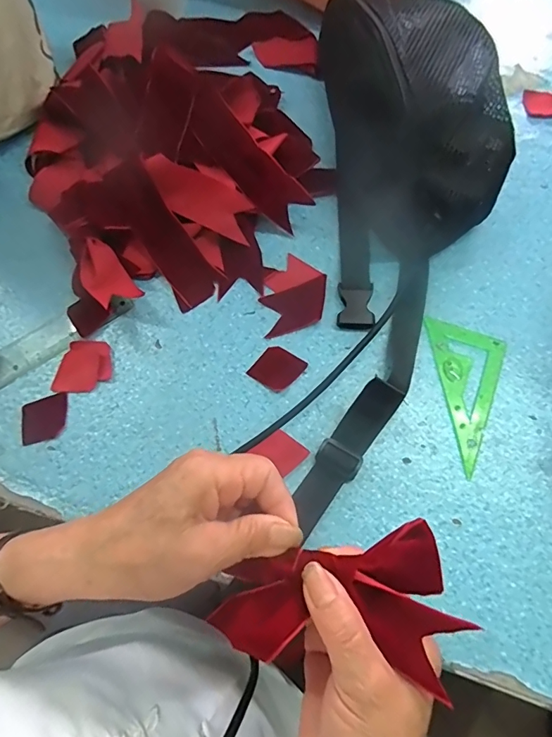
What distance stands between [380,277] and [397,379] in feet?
0.318

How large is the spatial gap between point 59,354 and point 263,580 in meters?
0.244

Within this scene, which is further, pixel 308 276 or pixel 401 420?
pixel 308 276

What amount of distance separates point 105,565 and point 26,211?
34.7 centimetres

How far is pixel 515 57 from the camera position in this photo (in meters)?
0.462

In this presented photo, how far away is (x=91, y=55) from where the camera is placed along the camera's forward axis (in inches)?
17.31

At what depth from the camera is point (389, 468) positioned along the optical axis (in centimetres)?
32.8

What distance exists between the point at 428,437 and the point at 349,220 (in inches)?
7.75

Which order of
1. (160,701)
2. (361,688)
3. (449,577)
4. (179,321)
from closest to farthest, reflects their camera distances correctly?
(361,688)
(160,701)
(449,577)
(179,321)

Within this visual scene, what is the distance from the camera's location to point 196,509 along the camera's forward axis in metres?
0.224

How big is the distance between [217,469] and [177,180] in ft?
0.796

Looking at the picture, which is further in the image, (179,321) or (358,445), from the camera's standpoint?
(179,321)

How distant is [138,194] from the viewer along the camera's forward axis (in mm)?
355

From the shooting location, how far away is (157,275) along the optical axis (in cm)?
38.9

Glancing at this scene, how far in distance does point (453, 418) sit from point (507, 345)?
0.078m

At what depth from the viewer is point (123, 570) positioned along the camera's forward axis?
0.211 m

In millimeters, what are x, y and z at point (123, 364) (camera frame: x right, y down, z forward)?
(-122, -3, 362)

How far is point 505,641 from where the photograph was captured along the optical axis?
29.0 cm

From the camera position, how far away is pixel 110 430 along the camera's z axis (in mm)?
342

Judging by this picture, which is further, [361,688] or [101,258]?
[101,258]

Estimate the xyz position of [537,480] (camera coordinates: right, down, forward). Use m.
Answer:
(0.187, 0.080, 0.323)

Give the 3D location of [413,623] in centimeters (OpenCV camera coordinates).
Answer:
(6.8, 12.6, 22.4)

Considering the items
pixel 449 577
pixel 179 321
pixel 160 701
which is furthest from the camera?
pixel 179 321
